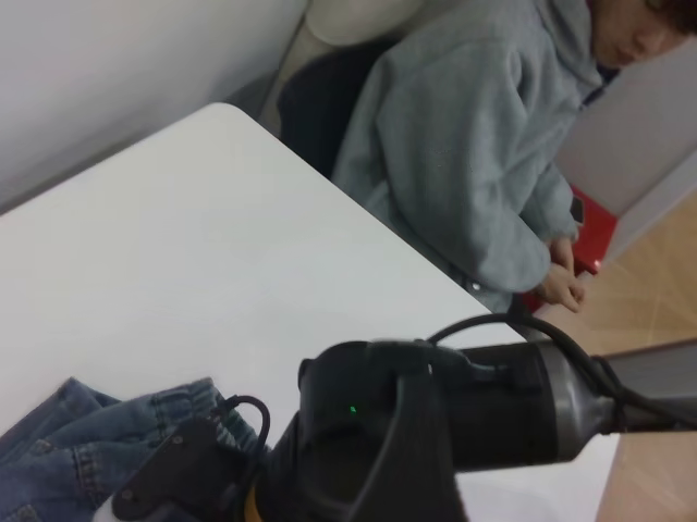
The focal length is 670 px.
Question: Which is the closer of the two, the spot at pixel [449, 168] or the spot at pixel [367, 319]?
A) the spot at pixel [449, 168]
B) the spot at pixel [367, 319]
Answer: B)

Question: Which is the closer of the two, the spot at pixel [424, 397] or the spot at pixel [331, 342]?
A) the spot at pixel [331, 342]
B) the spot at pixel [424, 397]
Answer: B)

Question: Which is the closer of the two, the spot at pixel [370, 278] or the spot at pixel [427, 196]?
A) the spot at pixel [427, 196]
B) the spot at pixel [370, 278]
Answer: B)

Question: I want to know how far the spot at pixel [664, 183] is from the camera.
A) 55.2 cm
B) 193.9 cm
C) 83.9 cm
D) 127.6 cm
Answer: D)

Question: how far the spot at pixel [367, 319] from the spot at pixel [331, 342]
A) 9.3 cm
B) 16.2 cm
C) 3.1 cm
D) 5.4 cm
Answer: D)

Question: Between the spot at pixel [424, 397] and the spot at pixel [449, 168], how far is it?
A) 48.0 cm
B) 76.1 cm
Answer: B)

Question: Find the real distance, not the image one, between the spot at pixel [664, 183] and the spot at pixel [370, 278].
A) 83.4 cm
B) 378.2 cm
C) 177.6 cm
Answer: A)

